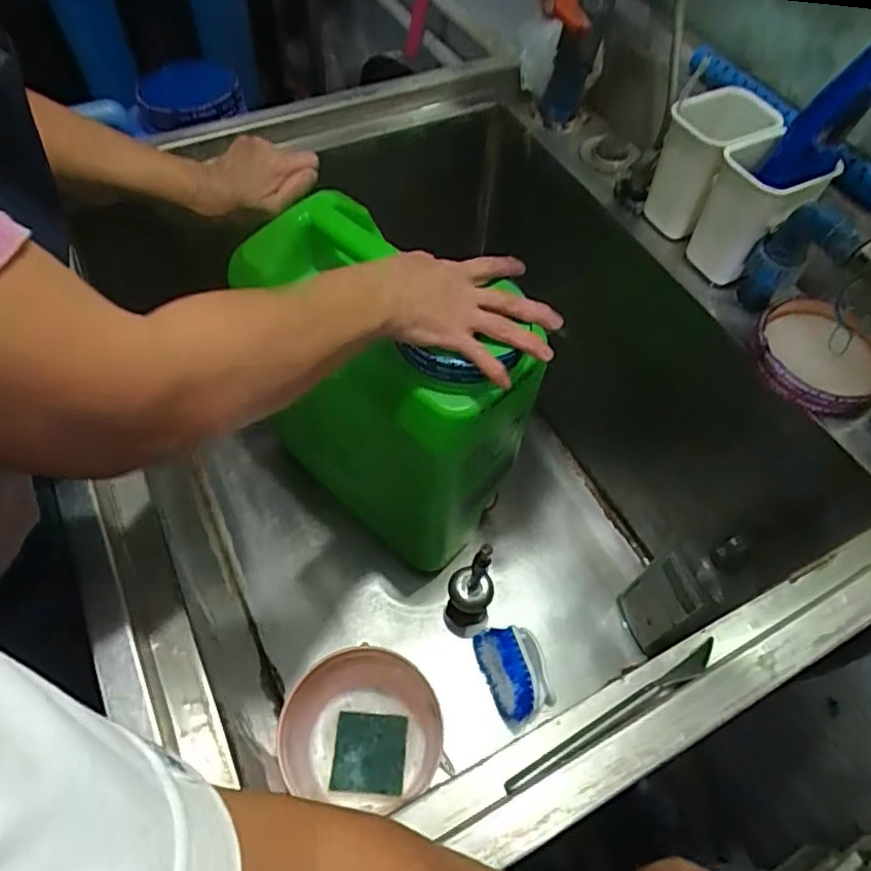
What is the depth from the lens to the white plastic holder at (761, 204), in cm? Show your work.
Edges: (714, 285), (840, 161)
Physical size across the view ≈ 16.9 cm
Apparent size = √((840 - 714)² + (285 - 161)²) = 177 px
Focal length ≈ 620 px
Depth = focal length × physical size / apparent size = 620 × 16.9 / 177 = 59.2 cm
